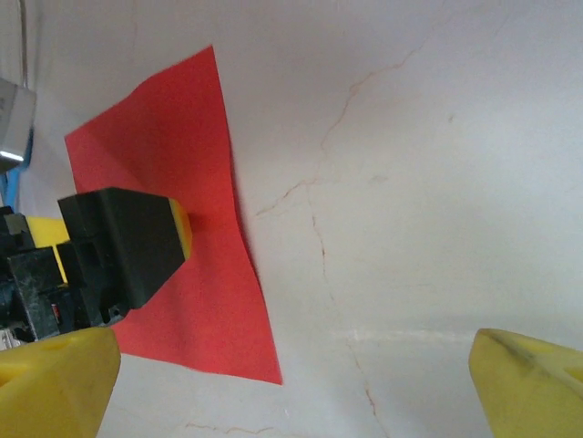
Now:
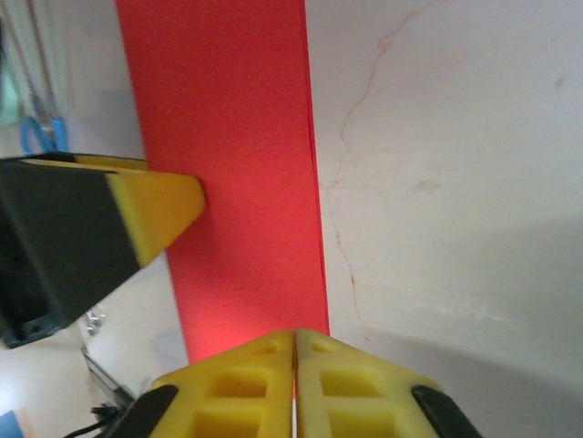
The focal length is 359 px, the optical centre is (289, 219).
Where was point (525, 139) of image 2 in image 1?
[435, 148]
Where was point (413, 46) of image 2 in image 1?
[372, 92]
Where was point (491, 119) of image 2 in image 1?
[417, 137]
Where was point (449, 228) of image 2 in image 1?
[392, 206]
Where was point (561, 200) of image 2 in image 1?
[454, 183]
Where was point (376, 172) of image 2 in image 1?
[345, 170]
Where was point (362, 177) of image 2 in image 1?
[334, 174]
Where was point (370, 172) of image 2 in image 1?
[340, 171]
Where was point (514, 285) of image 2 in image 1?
[431, 239]
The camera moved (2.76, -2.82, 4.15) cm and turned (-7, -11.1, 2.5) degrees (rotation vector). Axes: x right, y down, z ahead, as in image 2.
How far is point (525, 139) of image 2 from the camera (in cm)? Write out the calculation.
Match in image 1: (435, 148)
Lens distortion: small
Without the rotation = (435, 148) rotated by (7, 11.1, -2.5) degrees = (527, 81)
Disparity in y = 81 - 139 = -58 px
Pixels from centre = 81 - 219 = -138 px
Depth = (focal length * move down - pixels from centre * move ahead) / disparity = (359 * (-2.82) - (-138) * 4.15) / (-58) = (-1012.38 - (-572.7)) / (-58) = -439.68 / (-58) = 7.6 cm
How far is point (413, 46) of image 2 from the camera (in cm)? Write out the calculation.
Match in image 1: (372, 92)
Lens distortion: small
Without the rotation = (372, 92) rotated by (7, 11.1, -2.5) degrees = (449, 23)
Disparity in x = 449 - 413 = 36 px
Pixels from centre = 449 - 289 = 160 px
Depth = (focal length * move right - pixels from centre * move ahead) / disparity = (359 * 2.76 - 160 * 4.15) / 36 = (990.84 - 664) / 36 = 326.84 / 36 = 9.1 cm
